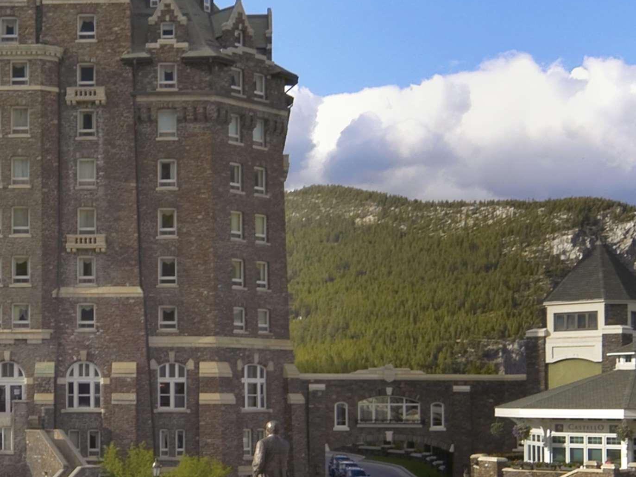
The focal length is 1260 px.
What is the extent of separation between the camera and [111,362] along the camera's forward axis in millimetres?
70340

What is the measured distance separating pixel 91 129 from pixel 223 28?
410 inches

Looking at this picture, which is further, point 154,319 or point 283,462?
point 154,319

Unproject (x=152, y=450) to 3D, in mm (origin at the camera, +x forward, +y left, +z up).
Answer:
(67723, 8978, -11497)

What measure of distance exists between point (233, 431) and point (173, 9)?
2466 centimetres

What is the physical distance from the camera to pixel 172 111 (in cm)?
7341

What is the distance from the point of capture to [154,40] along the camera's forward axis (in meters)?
74.0

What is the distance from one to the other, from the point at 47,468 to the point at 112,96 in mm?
21816

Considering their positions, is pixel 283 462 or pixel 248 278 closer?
pixel 283 462

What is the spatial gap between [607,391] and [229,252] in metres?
23.4

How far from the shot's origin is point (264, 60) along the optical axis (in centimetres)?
7783

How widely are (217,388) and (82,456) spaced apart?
28.5 feet

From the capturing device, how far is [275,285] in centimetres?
7643

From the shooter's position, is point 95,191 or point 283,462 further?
point 95,191

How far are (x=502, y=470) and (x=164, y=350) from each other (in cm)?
2079

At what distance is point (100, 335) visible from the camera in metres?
70.4

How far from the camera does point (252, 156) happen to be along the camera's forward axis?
76.5 meters

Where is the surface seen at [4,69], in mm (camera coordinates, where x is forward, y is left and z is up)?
(70847, 17910, 9721)

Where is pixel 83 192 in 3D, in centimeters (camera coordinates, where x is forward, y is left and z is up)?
(7183, 1352, 265)

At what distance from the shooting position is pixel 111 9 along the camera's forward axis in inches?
2851

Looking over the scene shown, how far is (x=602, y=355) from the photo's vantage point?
82.1 m
